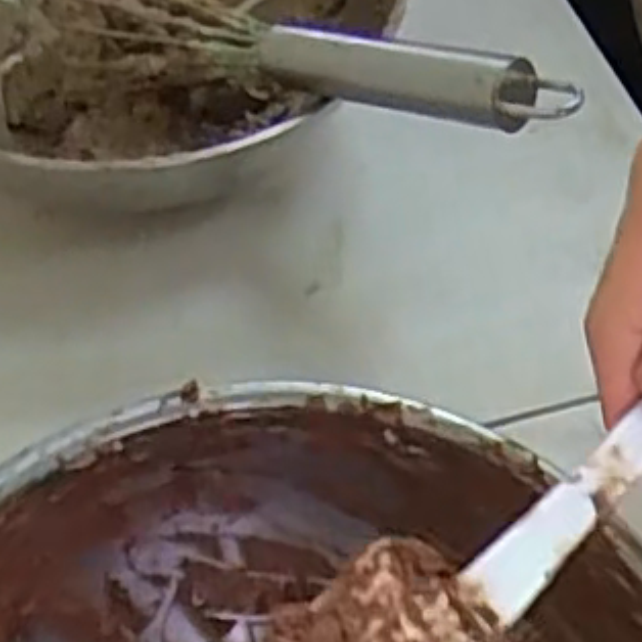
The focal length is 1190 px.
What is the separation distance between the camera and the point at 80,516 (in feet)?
1.25

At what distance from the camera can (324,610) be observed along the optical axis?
0.26m

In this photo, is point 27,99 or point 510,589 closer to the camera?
point 510,589

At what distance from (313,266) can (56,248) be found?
0.11 metres

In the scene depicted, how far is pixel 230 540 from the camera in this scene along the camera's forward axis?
405 mm

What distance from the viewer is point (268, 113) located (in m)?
0.56

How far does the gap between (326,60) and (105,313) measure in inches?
5.87

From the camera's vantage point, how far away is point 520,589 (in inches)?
9.99

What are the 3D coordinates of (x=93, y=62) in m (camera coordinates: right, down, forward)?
(-0.101, -0.114, 0.523)

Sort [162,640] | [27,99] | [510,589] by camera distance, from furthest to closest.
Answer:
[27,99] > [162,640] > [510,589]

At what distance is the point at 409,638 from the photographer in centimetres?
24.9

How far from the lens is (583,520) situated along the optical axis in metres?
0.26

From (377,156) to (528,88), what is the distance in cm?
14.5

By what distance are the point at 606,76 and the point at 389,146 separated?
14.3 cm

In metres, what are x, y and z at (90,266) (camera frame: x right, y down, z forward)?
(-0.100, -0.024, 0.525)

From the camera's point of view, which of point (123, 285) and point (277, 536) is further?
point (123, 285)

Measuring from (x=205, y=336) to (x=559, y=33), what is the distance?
28.2 centimetres

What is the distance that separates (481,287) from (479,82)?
0.15m

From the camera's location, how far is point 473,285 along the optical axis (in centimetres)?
52.2

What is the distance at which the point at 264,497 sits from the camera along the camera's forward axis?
40.0cm

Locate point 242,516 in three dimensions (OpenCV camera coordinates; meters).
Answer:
(-0.026, 0.064, 0.402)

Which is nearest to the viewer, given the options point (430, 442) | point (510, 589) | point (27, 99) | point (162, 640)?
point (510, 589)

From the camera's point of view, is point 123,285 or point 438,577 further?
point 123,285
